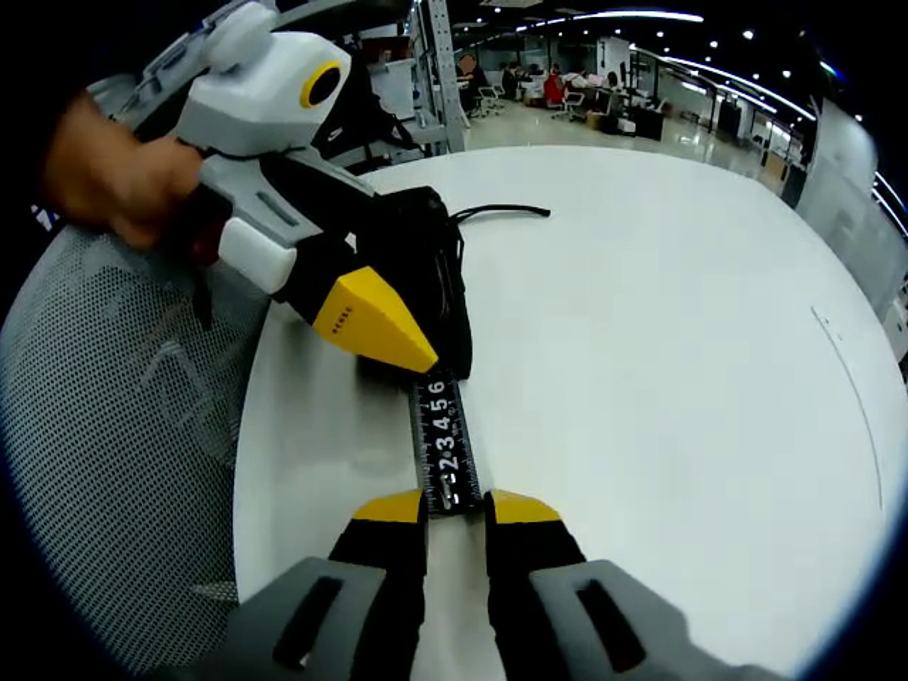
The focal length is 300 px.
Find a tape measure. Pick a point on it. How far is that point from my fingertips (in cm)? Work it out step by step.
Where the fingertips would meet: pixel (467, 488), depth ≈ 12.5 cm
Tape measure: pixel (446, 467), depth ≈ 11.5 cm
Forward = object depth - fingertip depth = 11.5 - 12.5 = -1.0 cm
Right of the fingertips ≈ -0.9 cm
Down from the fingertips ≈ -1.5 cm
Distance = √(forward² + right² + down²) = √((-1.0)² + (-0.9)² + (-1.5)²) = 2.0 cm
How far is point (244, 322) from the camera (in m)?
0.209
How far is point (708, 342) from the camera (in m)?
0.156
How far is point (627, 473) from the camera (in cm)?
12.0
